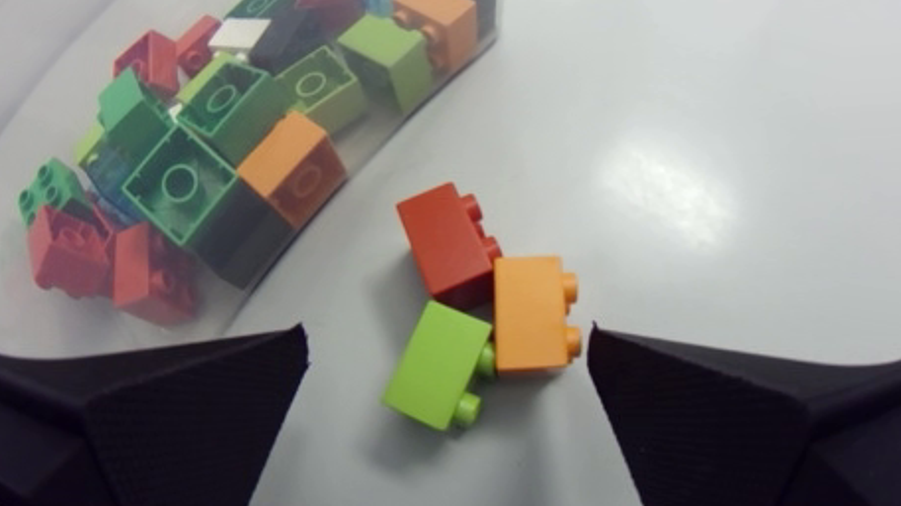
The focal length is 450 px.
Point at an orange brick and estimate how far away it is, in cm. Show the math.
Pixel: (291, 168)
Edge pixels: (267, 199), (326, 135)
Apparent size = sqrt((326 - 267)**2 + (199 - 135)**2) = 87 px
True size ~ 2.9 cm
Distance = focal length * true size / apparent size = 450 * 2.9 / 87 = 15.0 cm
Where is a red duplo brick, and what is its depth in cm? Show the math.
Pixel: (453, 248)
Edge pixels: (417, 262), (485, 235)
Apparent size = sqrt((485 - 417)**2 + (262 - 235)**2) = 73 px
True size ~ 2.1 cm
Distance = focal length * true size / apparent size = 450 * 2.1 / 73 = 12.9 cm
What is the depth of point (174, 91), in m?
0.09
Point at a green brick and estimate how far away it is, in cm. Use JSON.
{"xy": [449, 354], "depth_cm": 11.5}
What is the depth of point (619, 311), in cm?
14.2
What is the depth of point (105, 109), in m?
0.07
